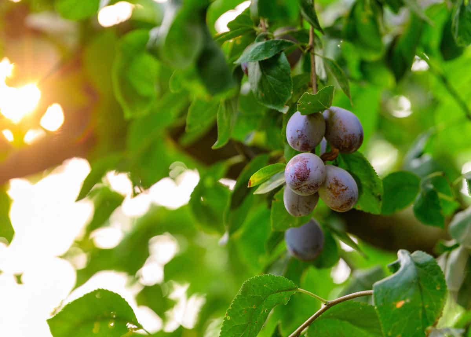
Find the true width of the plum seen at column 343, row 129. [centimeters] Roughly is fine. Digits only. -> 4
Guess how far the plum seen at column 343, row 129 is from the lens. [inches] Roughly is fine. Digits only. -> 21
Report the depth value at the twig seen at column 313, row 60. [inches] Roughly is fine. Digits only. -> 22
